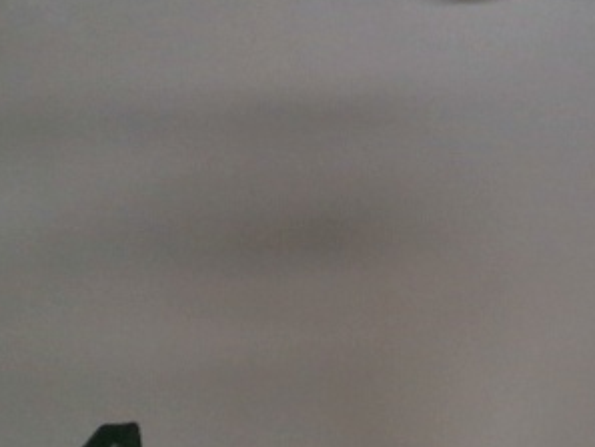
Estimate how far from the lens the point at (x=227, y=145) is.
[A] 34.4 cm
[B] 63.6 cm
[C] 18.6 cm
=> B
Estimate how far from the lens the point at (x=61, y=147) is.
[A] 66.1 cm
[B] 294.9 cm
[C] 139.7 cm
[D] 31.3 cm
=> A
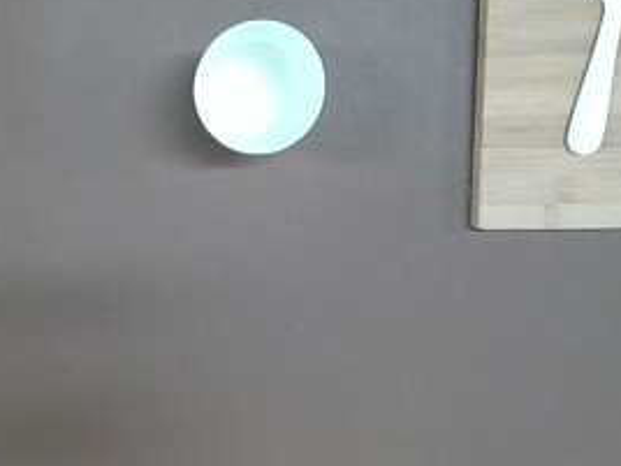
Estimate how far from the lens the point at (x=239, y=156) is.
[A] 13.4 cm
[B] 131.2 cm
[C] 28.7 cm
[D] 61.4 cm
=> D
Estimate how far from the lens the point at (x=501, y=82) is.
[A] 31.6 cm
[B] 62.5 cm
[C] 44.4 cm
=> B
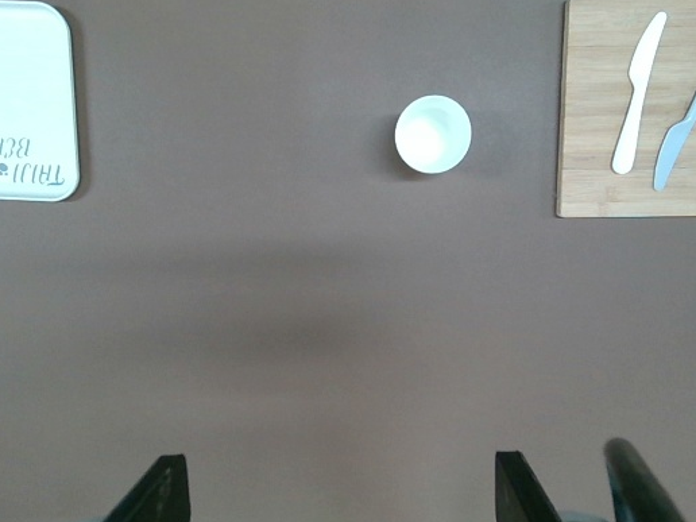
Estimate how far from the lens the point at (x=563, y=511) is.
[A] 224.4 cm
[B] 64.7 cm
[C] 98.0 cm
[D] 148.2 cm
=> B
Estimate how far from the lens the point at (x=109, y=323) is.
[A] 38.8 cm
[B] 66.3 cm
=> B
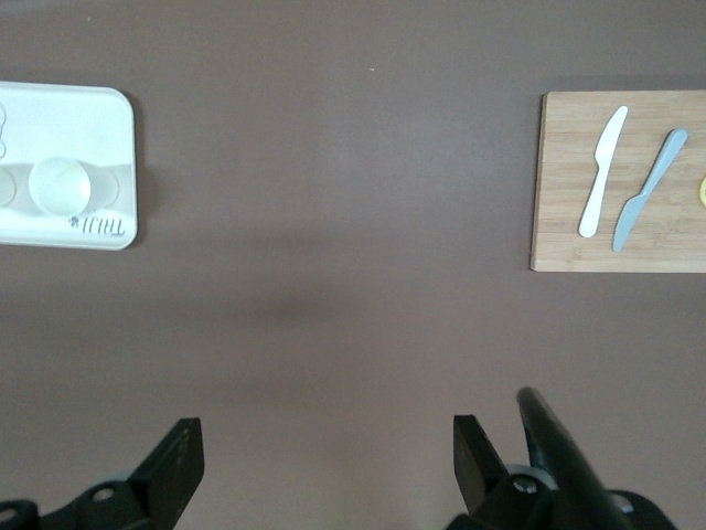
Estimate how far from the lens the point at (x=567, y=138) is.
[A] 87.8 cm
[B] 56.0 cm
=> B
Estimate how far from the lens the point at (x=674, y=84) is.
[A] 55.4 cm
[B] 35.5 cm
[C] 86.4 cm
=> A
